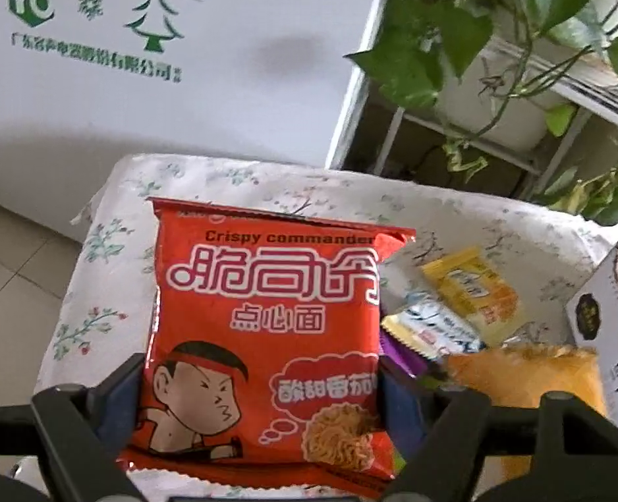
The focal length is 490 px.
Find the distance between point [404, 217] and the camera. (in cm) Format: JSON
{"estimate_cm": 43.9}
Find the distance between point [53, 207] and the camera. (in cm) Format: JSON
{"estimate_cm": 60.7}
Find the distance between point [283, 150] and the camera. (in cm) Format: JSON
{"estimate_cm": 44.9}
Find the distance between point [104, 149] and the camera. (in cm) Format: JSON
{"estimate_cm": 50.7}
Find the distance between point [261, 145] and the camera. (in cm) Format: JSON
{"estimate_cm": 45.0}
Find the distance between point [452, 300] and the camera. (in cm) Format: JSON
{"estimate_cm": 36.5}
